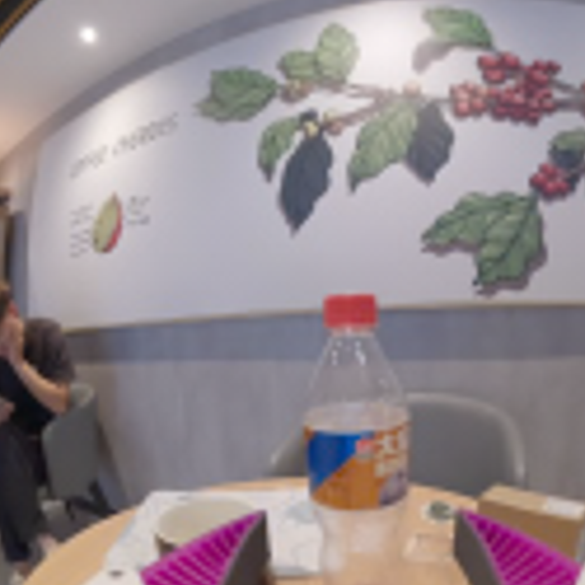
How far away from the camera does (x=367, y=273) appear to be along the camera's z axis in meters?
1.25

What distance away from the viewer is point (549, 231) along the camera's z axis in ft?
3.42

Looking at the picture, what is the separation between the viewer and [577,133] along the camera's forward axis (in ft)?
3.27

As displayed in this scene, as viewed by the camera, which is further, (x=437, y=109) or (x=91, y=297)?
(x=91, y=297)

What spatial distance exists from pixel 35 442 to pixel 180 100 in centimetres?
150.0

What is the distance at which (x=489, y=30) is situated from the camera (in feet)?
3.62

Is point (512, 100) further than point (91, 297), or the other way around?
point (91, 297)

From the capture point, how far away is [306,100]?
1.35 meters

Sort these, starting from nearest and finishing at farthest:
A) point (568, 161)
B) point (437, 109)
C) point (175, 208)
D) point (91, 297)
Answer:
point (568, 161), point (437, 109), point (175, 208), point (91, 297)

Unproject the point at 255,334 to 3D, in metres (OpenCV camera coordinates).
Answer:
(-0.133, 0.143, 1.429)

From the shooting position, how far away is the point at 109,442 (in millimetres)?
1774

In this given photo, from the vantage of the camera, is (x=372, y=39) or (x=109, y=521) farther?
(x=372, y=39)

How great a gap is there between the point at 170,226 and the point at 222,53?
2.590 feet

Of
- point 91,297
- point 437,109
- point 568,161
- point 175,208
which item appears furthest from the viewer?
point 91,297

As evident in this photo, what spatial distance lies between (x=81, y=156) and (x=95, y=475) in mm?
1598

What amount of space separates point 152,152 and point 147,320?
2.373 feet

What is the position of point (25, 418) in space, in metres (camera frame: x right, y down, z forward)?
(-1.168, 0.458, 1.401)

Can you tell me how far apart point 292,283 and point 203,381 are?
527mm

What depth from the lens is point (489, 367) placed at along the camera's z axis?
1.13 m

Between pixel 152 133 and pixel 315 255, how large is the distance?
3.265ft

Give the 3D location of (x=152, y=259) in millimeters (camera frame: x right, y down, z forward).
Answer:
(-575, -149, 1606)

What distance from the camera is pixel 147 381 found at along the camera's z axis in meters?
1.64

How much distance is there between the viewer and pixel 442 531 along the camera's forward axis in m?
0.37
